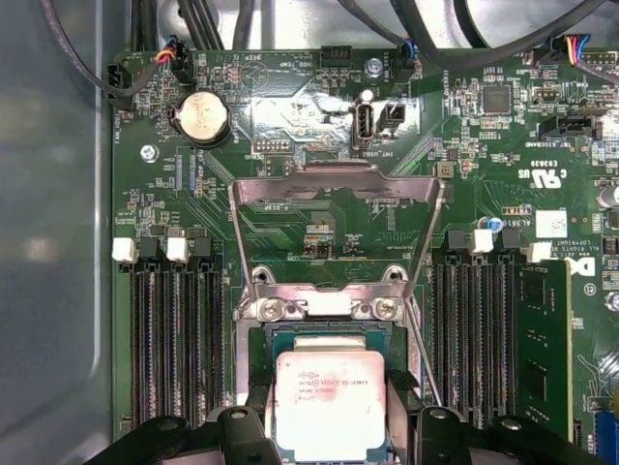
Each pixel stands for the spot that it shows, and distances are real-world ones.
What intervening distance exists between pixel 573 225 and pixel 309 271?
11.3 cm

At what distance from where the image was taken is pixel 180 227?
0.527ft

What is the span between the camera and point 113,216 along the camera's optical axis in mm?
161

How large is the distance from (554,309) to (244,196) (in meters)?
0.12

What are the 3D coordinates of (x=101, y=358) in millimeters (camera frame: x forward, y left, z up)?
(155, 84, -49)

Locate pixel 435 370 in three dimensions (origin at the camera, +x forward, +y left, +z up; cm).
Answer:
(15.8, -5.3, -5.5)

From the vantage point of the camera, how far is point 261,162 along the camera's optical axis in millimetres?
161

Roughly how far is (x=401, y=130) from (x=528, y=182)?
5.8 centimetres

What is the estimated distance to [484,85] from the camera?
162 millimetres

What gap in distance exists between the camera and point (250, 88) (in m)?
0.16

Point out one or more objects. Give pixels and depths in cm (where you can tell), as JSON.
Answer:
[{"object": "cpu", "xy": [329, 402], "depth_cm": 15.0}, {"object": "hinged load plate", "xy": [334, 183]}]

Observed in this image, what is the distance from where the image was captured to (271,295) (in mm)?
155

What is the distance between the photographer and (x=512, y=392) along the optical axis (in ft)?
0.51

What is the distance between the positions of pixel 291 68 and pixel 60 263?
11.7 centimetres

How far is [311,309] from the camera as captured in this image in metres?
0.15
